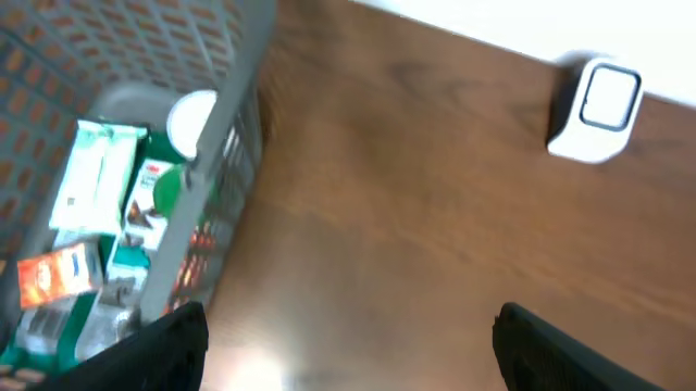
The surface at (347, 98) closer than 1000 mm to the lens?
yes
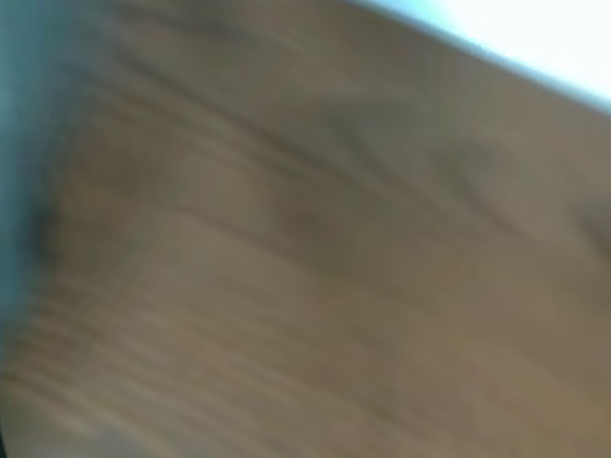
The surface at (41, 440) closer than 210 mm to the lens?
no
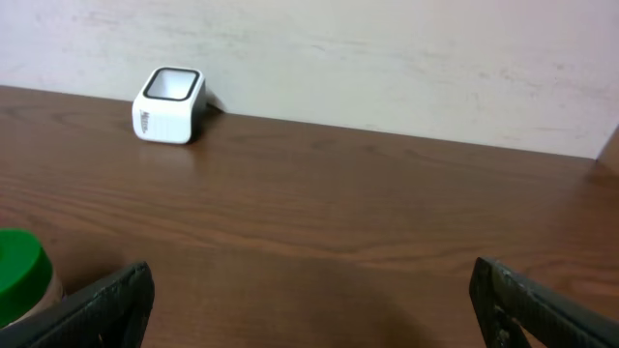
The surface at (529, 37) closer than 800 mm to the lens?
yes
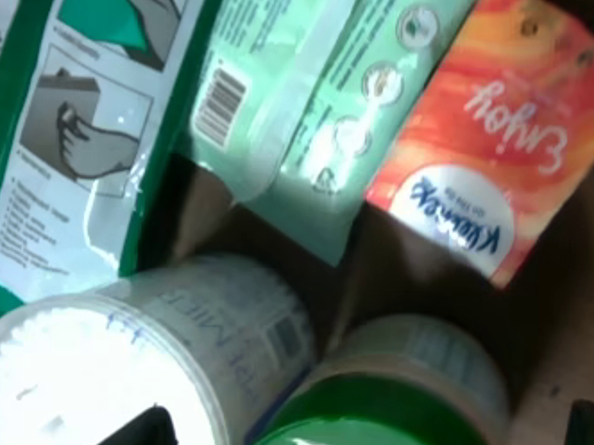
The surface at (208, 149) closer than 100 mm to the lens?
no
